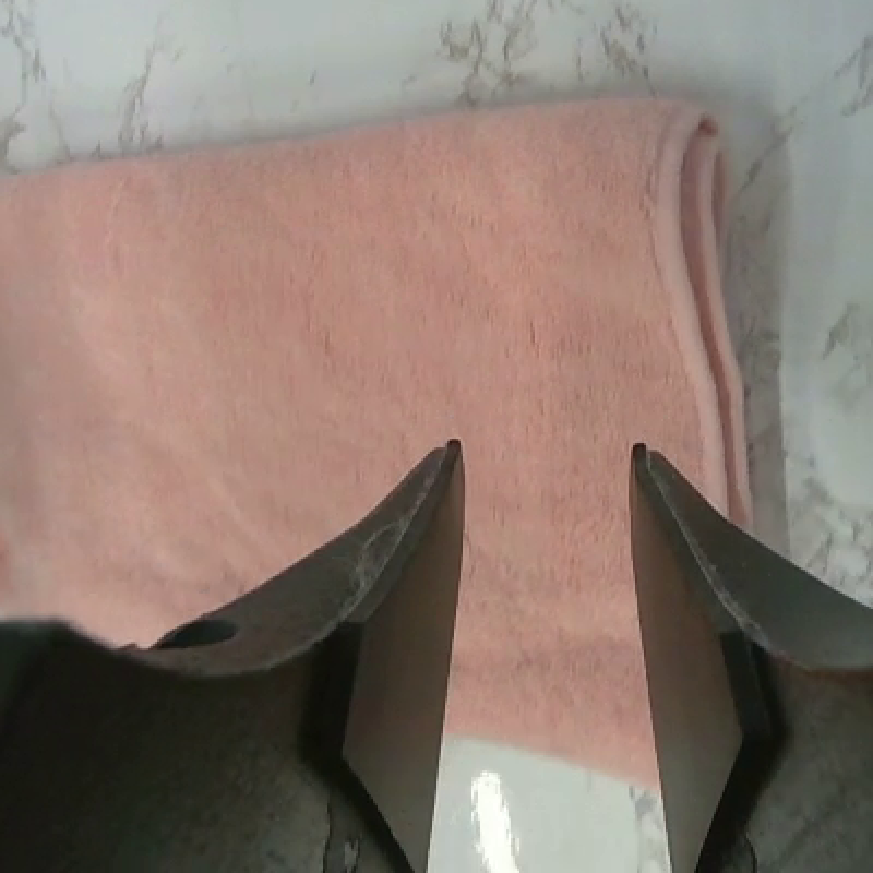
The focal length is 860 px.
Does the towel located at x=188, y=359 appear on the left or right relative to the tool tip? left
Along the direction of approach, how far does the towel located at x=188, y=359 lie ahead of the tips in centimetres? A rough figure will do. 10
